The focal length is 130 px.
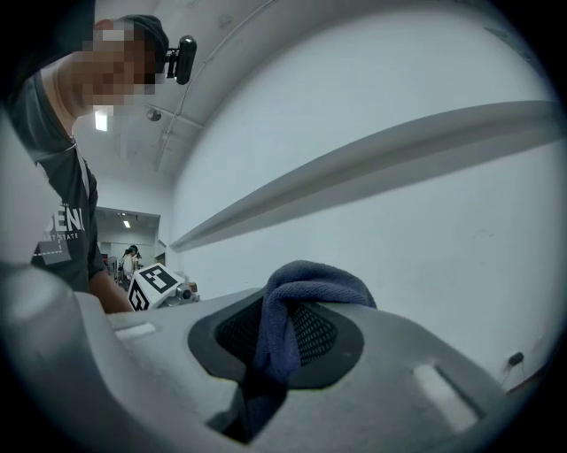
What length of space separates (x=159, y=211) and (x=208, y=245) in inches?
79.70

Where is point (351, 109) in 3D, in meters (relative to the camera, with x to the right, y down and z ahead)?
(0.254, -0.420, 0.368)

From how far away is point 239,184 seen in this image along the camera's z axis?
71.5 centimetres

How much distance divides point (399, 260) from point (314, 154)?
1.612 feet

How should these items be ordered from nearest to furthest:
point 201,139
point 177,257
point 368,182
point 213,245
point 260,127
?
point 368,182, point 260,127, point 213,245, point 201,139, point 177,257

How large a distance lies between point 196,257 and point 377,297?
5.705ft

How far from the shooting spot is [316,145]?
1.460 feet

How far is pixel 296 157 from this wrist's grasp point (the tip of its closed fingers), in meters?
0.505

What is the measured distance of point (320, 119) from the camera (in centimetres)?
44.4

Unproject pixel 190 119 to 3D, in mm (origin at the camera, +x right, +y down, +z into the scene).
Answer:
(-1265, -1431, 1344)

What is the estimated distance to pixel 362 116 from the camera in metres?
0.343

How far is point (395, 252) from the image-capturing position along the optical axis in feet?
1.264

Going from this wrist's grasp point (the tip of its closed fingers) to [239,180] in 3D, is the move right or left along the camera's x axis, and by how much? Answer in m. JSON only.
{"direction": "left", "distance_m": 0.233}

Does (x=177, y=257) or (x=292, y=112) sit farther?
(x=177, y=257)

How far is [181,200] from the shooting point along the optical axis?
1.603m

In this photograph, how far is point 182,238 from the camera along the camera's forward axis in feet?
4.950

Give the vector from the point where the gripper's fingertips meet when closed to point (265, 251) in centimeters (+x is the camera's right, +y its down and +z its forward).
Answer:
(-8.9, 11.0, 65.1)

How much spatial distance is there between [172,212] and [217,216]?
6.055 feet

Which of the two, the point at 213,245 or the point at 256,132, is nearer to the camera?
the point at 256,132

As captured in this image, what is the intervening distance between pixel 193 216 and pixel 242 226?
64.8 centimetres

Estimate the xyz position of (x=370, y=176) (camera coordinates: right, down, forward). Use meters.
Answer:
(0.352, -0.187, 0.457)

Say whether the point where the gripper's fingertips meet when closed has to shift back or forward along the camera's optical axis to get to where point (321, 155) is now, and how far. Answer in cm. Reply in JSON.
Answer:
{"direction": "forward", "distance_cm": 32.4}

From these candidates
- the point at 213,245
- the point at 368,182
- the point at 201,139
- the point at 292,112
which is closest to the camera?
the point at 368,182

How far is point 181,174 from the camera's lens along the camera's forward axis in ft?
6.171

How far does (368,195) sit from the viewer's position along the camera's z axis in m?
0.461

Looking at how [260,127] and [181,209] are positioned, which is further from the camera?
[181,209]

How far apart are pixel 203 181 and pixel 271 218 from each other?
833 millimetres
